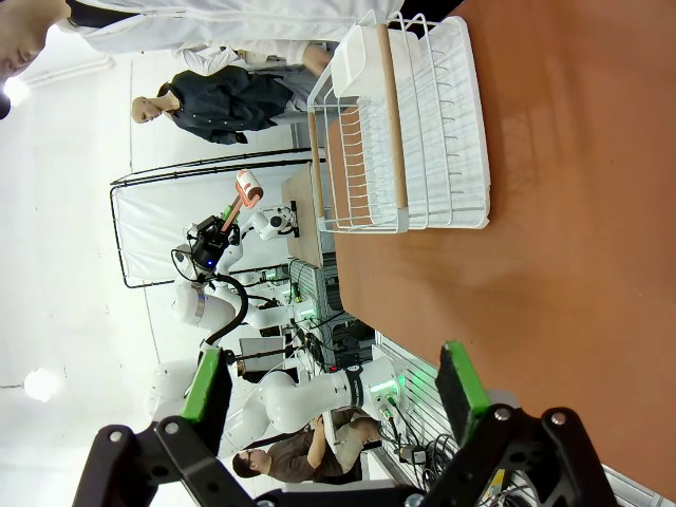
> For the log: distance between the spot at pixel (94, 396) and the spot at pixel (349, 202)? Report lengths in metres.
4.207 m
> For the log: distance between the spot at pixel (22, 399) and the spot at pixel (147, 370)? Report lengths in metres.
1.828 m
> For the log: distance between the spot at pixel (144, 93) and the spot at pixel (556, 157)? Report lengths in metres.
4.517 m
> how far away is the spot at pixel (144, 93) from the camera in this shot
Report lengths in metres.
3.693 m
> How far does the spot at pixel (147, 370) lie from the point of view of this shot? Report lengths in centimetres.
379.9 cm
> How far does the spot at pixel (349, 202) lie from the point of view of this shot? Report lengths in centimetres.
102.7 cm
